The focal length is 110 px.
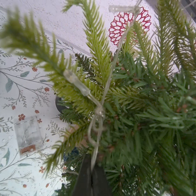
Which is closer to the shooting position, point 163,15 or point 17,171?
point 163,15

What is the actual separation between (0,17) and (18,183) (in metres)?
0.46

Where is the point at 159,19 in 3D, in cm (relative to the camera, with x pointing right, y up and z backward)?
(6.7, 8.0, -12.2)

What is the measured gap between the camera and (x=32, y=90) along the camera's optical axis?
0.32m

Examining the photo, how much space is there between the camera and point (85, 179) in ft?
0.20

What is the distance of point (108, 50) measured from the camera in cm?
9.4

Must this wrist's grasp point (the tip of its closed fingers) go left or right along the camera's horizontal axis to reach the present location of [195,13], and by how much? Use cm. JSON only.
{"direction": "right", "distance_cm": 27.7}

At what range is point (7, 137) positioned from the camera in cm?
25.2

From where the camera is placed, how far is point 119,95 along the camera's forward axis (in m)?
0.09

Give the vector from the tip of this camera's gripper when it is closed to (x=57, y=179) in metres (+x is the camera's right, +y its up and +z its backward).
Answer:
(-0.100, -0.146, -0.184)

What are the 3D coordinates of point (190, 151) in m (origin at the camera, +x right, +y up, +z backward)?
(0.081, -0.044, -0.100)

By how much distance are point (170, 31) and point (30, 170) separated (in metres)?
0.36

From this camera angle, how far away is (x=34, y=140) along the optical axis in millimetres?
272

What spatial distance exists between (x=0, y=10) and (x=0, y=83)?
266 mm

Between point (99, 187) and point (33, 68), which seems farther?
point (33, 68)

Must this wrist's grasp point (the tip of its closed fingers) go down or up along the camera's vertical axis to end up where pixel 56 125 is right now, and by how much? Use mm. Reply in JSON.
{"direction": "down", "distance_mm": 27}

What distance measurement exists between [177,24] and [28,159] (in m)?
0.36

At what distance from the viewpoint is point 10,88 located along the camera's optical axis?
29.2cm

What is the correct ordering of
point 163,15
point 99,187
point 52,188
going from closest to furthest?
point 99,187
point 163,15
point 52,188

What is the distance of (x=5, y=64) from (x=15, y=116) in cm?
14.8

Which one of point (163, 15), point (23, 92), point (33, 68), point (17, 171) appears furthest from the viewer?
point (33, 68)

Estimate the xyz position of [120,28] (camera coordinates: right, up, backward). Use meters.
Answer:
(0.092, 0.267, -0.453)

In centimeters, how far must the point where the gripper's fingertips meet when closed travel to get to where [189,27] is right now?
16.0

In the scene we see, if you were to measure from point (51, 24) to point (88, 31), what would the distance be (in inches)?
18.03

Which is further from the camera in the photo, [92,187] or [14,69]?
[14,69]

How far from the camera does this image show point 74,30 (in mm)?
463

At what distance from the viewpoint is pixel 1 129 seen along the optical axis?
0.25 metres
